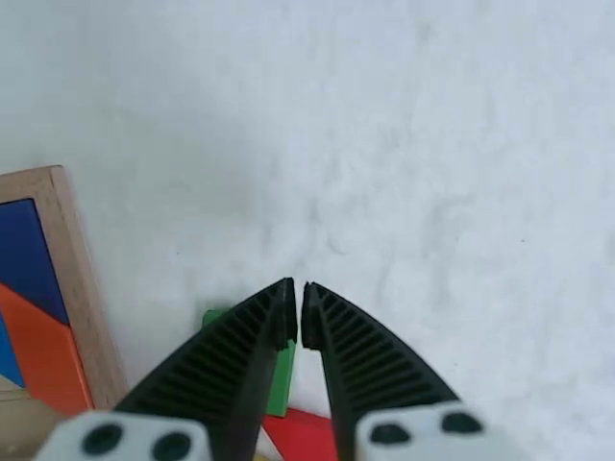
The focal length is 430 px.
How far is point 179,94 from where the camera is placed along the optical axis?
15.4 centimetres

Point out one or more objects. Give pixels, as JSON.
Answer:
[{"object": "green square", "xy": [281, 374]}]

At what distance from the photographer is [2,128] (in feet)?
0.524

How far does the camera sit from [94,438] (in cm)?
7.2

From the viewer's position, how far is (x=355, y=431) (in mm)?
75

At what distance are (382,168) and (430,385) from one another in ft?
0.279

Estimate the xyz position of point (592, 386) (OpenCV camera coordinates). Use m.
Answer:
(0.104, 0.059, 0.164)

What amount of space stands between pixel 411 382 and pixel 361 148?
88mm

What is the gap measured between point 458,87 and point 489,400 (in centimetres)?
11.7

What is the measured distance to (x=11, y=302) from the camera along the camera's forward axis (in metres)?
0.162

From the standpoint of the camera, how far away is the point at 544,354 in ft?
0.536

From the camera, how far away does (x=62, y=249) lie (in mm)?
158

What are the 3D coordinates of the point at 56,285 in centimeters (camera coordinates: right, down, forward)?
(-9.6, 2.0, 16.0)

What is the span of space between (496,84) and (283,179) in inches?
3.12

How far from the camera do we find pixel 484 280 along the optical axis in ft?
0.524

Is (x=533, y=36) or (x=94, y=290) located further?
(x=94, y=290)
